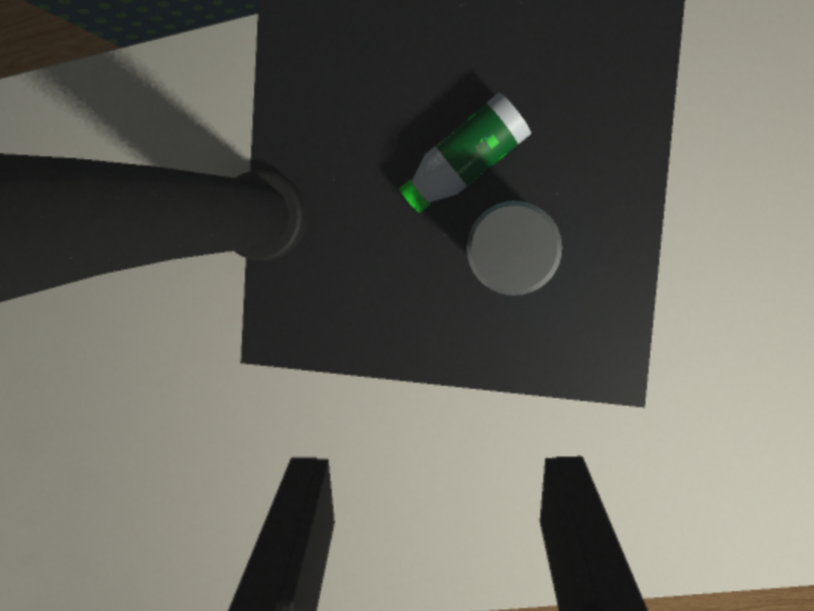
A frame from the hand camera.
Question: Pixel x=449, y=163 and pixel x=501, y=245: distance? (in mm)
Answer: ~107 mm.

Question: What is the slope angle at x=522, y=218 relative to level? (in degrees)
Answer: ~0 deg.

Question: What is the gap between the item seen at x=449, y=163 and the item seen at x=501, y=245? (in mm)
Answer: ~35 mm.

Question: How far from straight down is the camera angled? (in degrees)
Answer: ~13 deg.

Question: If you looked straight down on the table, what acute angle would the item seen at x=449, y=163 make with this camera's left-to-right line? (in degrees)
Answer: ~39 deg.

